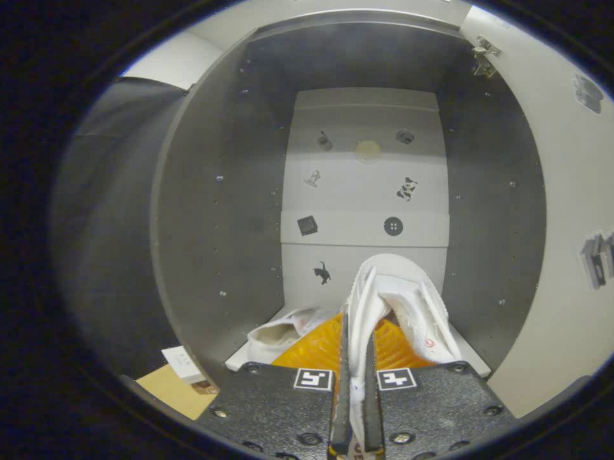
From where the picture was taken, the shoe cabinet at pixel (219, 211) is about 252 mm away.
Of the pair the spot at pixel (254, 214) and the spot at pixel (311, 145), the one farther out is the spot at pixel (311, 145).
Judging by eye, the back panel at pixel (365, 191) is 384 mm from the camera.
Of the spot at pixel (391, 115) and the spot at pixel (503, 192), the more distant from the viewpoint is the spot at pixel (391, 115).
From the lens, the spot at pixel (332, 271) is about 404 mm away.
In this image, the depth of the spot at pixel (274, 107) is roughly 335 mm.
